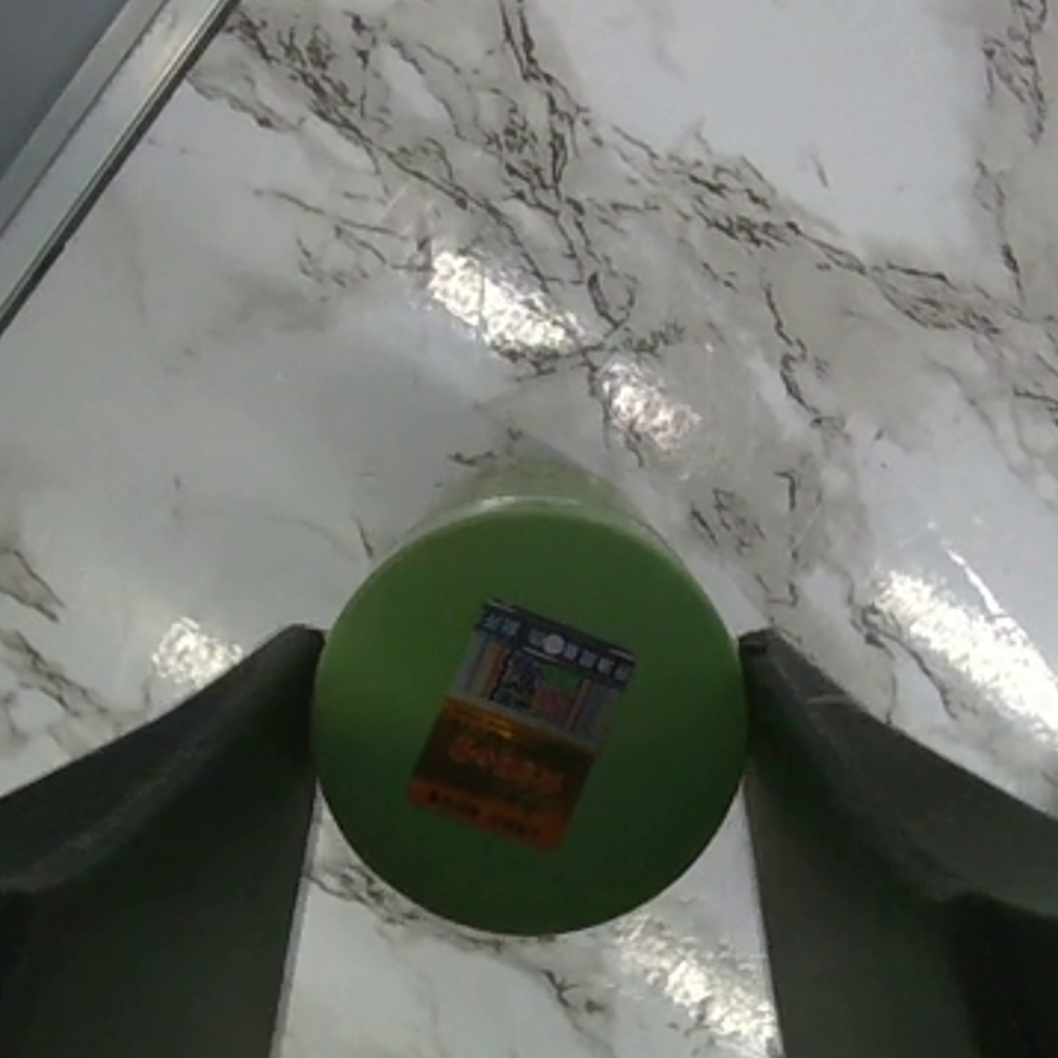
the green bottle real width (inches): 1.9
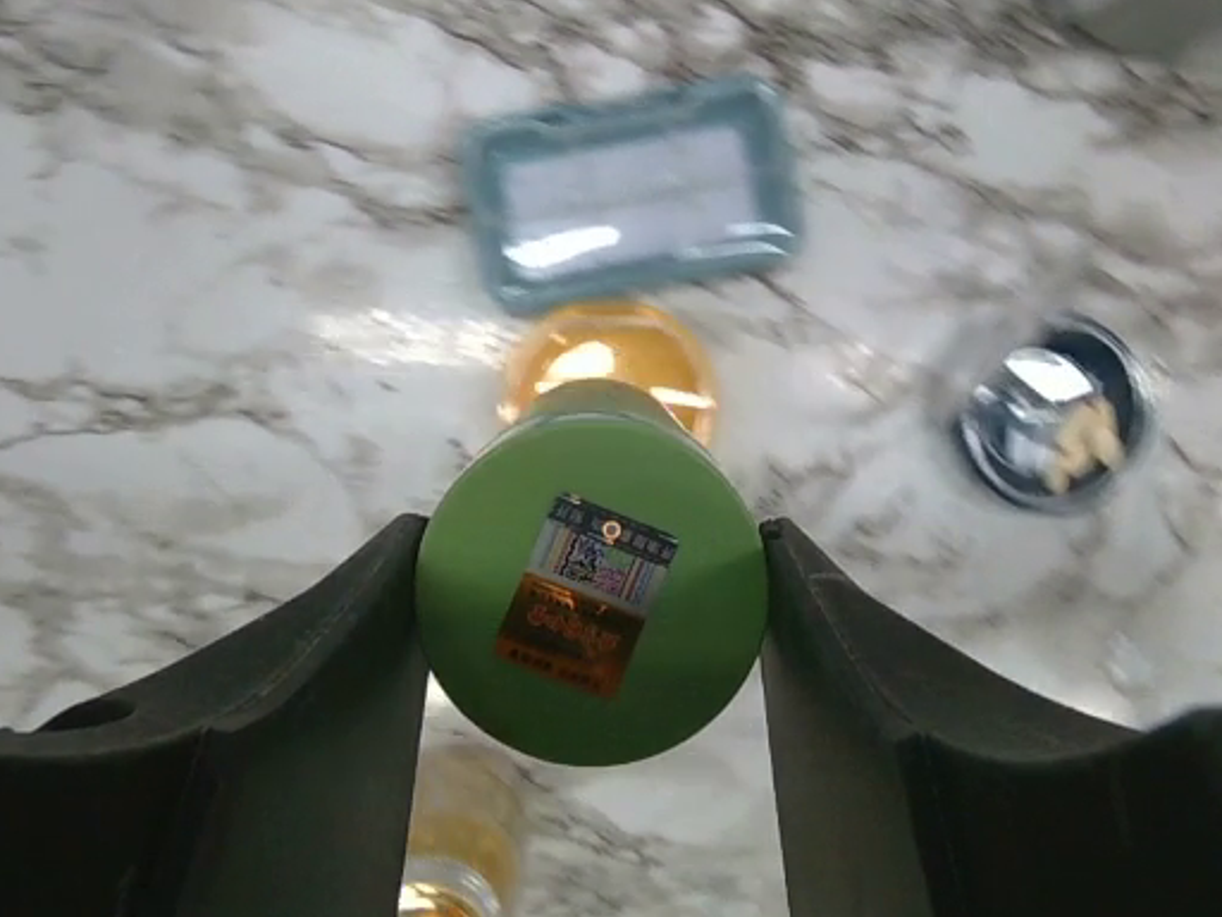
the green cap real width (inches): 1.9
